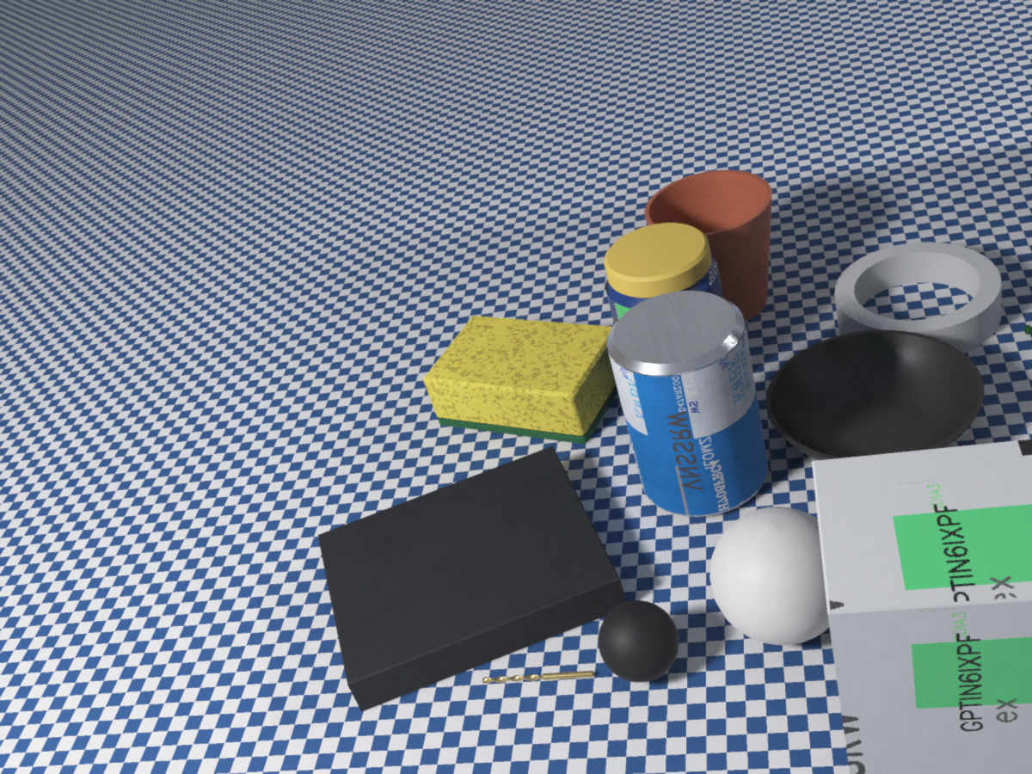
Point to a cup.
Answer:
[720,211]

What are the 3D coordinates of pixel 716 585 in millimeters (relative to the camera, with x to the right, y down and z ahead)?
(97, 95, 571)

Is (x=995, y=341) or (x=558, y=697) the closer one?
(x=558, y=697)

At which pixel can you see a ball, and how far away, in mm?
[771, 576], 548 mm

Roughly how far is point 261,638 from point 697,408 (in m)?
0.283

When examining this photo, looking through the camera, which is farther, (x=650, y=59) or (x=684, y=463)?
(x=650, y=59)

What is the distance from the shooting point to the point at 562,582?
24.61 inches

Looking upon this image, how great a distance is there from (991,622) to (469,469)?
1.446 ft

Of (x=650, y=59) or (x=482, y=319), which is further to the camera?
(x=650, y=59)

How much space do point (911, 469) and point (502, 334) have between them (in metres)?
0.430

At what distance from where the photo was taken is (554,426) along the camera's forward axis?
74.8 centimetres

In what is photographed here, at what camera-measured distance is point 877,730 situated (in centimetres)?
38.7

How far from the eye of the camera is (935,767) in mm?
395

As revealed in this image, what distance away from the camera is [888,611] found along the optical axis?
0.352 meters

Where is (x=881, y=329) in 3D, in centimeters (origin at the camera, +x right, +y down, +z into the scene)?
(22.4, -3.5, 72.6)

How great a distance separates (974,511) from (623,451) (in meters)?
0.369

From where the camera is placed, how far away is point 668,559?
652 mm

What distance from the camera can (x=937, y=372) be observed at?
27.30 inches

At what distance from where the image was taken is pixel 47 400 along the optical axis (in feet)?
3.147
